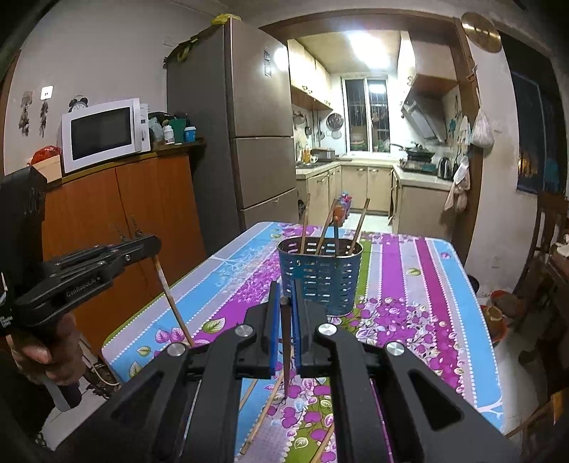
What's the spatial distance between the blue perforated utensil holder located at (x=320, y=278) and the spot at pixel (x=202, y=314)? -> I get 27.1 cm.
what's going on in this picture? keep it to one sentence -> a dark gripper reaches over a table with a colourful floral cloth and a blue holder full of utensils, with a tall grey fridge, a white microwave on a wooden cabinet and a small kitchen behind.
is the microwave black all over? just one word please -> no
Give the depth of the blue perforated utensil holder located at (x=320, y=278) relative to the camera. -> About 37.8 cm.
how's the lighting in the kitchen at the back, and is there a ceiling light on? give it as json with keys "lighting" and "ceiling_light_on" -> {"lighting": "bright", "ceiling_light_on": true}
